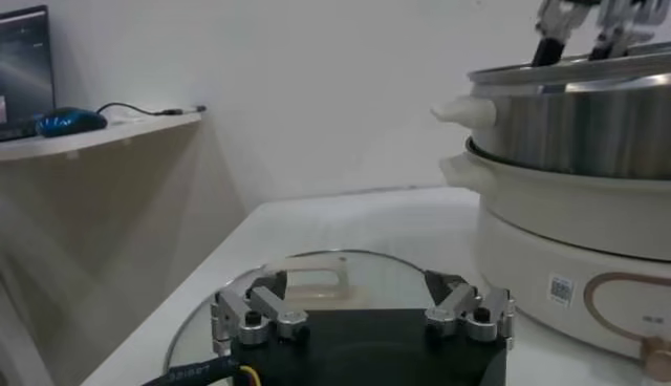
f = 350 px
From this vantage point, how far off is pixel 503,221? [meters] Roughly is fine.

Around 0.32 m.

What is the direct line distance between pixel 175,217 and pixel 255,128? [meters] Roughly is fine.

Around 0.30 m.

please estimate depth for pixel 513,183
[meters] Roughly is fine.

Around 0.29 m.

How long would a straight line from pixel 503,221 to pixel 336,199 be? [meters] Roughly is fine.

Around 0.42 m.

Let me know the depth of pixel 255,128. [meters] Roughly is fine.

Around 0.72 m.

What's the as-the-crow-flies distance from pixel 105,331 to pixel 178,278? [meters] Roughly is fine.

Around 0.32 m.

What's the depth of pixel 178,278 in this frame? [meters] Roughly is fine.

Around 0.85 m.

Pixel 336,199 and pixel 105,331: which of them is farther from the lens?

Pixel 105,331.

